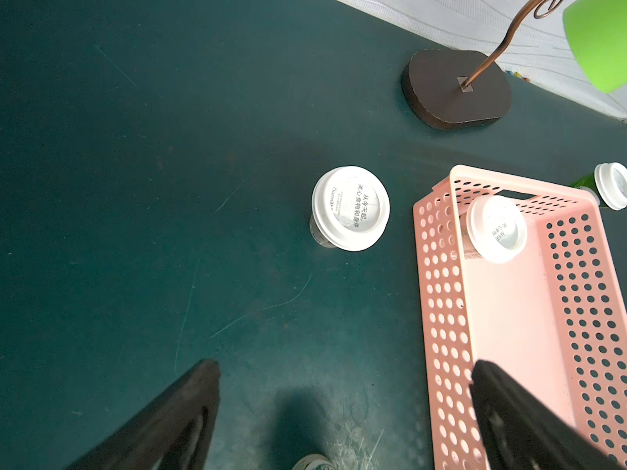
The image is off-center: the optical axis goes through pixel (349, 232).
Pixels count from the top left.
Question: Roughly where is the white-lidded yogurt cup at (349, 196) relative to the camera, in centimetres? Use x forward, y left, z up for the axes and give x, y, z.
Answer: (23.9, -0.2, 2.6)

